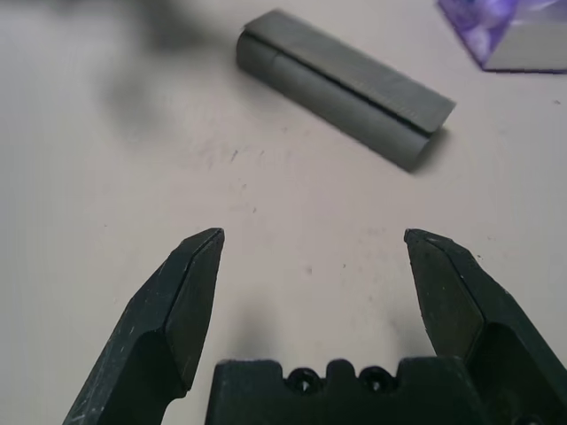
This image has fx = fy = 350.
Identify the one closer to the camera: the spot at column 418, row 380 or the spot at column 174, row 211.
The spot at column 418, row 380.
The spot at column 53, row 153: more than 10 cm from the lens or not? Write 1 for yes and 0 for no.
1
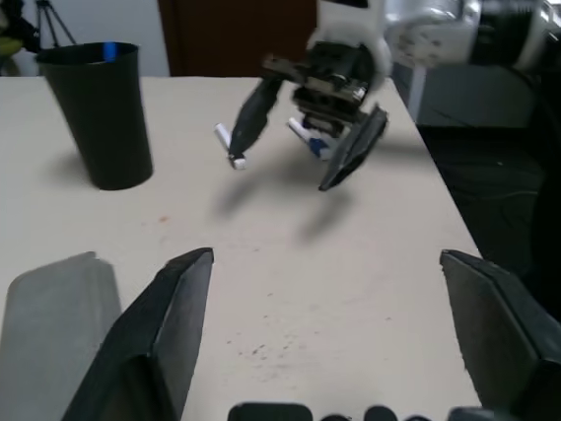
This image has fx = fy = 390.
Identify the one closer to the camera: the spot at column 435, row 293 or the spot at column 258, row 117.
The spot at column 435, row 293.
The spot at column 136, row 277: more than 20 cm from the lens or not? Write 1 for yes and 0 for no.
1
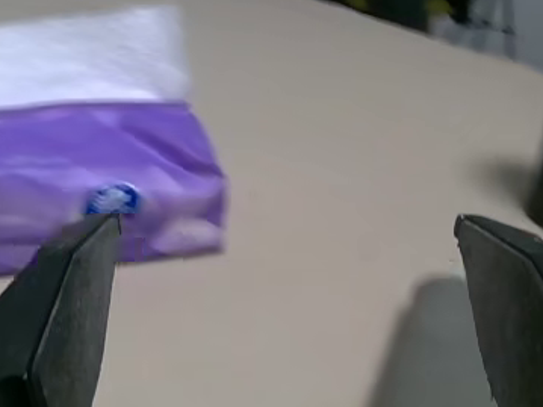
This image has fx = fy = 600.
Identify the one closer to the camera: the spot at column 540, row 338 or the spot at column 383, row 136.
The spot at column 540, row 338.
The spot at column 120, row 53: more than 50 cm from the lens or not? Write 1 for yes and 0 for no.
0
